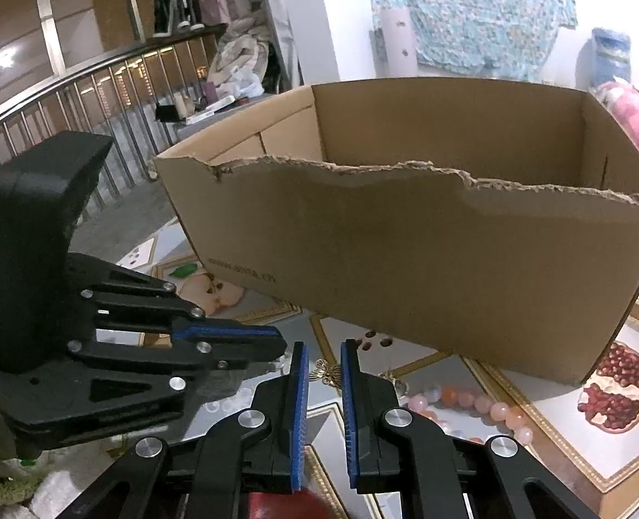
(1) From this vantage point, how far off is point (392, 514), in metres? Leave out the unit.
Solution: 0.110
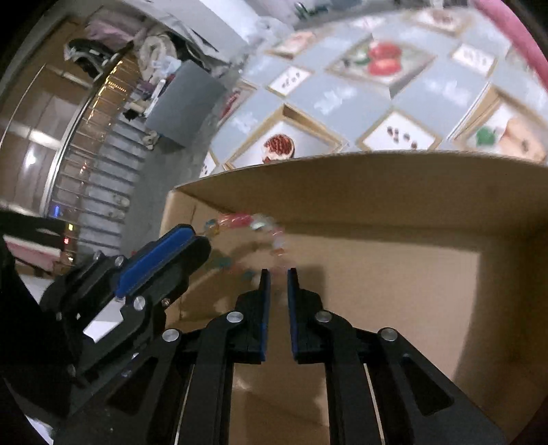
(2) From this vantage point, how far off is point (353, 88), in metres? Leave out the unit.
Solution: 0.166
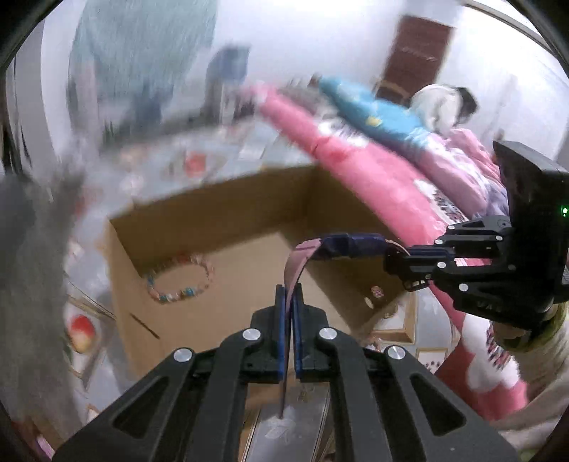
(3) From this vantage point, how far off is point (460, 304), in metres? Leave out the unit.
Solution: 0.101
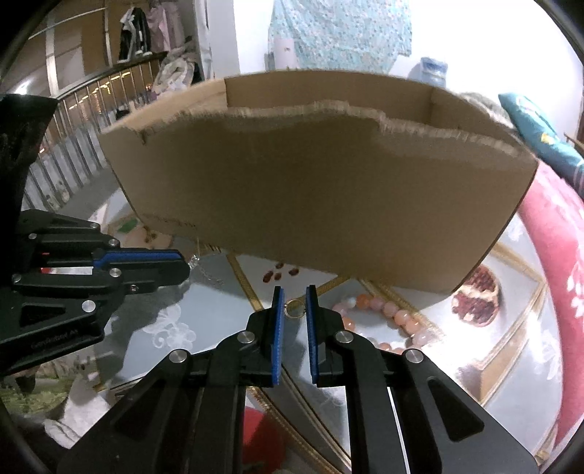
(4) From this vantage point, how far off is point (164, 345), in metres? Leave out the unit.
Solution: 0.119
